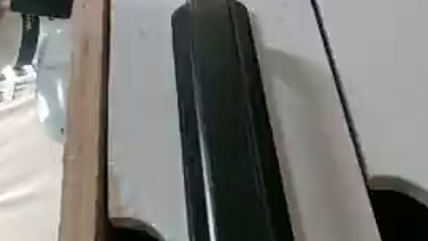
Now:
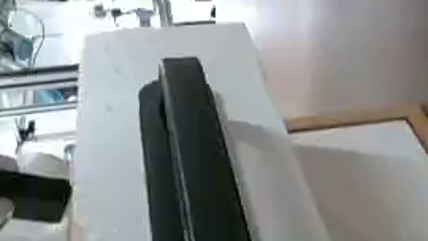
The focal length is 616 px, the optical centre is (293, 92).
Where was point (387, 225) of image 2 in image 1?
out of view
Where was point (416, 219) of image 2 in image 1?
out of view
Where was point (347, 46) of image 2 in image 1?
out of view
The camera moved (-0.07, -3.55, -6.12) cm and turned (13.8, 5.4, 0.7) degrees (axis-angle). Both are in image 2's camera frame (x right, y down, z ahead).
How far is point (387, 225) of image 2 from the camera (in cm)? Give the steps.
Same point in image 1: out of view, so can't triangulate
Depth ≈ 30.1 cm
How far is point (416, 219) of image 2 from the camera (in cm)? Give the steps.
Same point in image 1: out of view, so can't triangulate
Depth ≈ 30.4 cm
